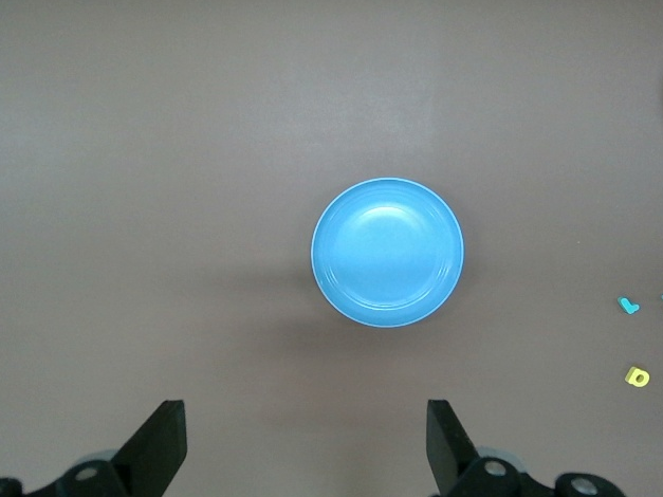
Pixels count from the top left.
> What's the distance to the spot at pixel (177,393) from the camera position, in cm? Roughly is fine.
60 cm
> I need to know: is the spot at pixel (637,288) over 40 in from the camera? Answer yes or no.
no
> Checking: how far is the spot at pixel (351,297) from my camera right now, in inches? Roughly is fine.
22 in
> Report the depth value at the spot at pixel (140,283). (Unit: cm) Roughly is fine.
58 cm
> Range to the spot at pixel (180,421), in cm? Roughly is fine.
15 cm
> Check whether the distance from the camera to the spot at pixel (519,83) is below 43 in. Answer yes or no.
yes
